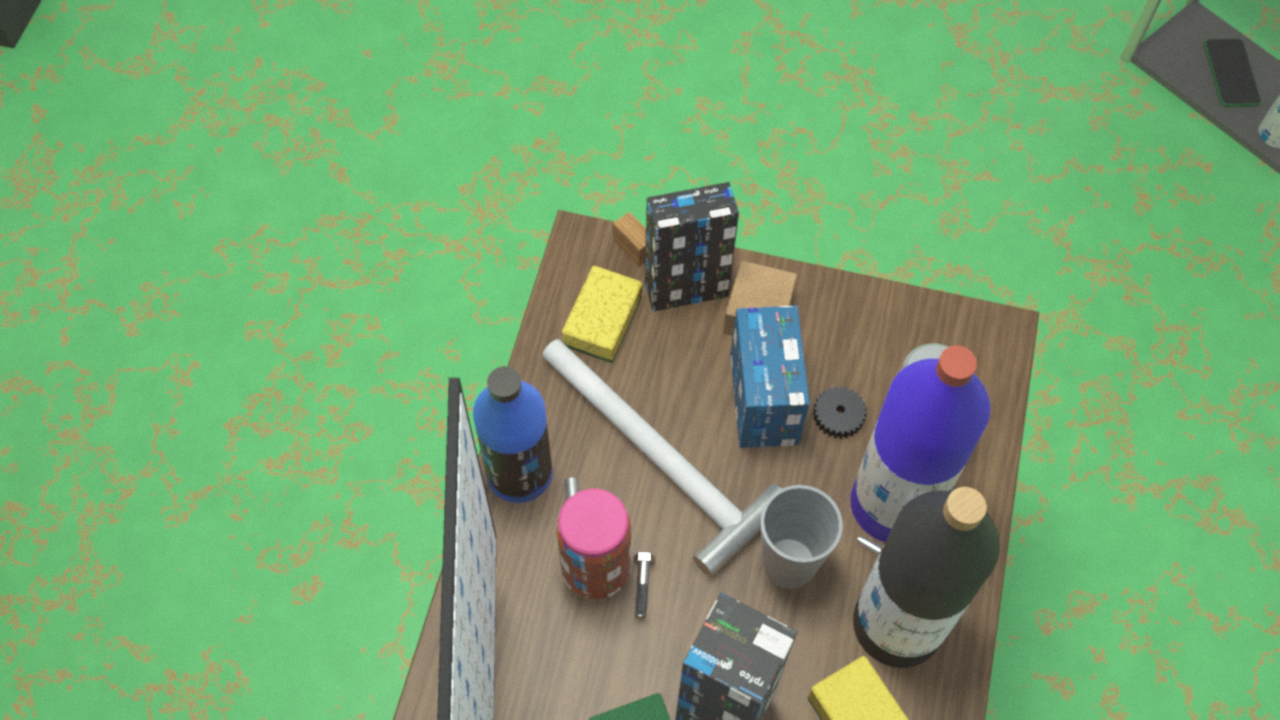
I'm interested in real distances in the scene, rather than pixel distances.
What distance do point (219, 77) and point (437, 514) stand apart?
36.62 inches

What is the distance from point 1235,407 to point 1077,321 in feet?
0.897

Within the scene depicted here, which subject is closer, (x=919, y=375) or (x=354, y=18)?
(x=919, y=375)

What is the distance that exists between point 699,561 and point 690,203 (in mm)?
350

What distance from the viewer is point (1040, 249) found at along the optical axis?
235.5cm

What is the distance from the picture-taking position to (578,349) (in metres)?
1.499

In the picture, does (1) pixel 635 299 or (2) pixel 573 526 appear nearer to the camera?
(2) pixel 573 526

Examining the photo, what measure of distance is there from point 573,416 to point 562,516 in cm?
20.7

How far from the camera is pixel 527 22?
8.422ft

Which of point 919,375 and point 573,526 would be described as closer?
point 919,375

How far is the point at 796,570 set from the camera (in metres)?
1.314

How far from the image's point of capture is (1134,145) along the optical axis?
245.4 cm

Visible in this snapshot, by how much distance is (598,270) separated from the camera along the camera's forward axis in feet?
4.957

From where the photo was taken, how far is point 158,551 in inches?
82.72

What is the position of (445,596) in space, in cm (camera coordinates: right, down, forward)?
(-12.9, 15.6, 93.8)

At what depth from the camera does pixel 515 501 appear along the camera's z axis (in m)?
1.421

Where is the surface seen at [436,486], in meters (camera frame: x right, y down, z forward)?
(-0.309, 0.192, 2.152)
